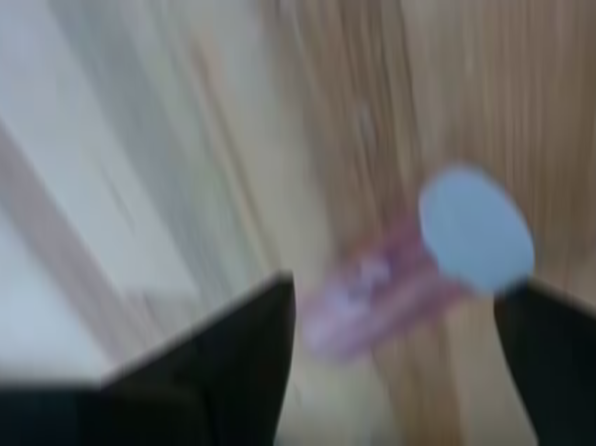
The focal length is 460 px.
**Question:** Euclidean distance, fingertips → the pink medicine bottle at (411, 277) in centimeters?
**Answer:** approx. 1.4 cm

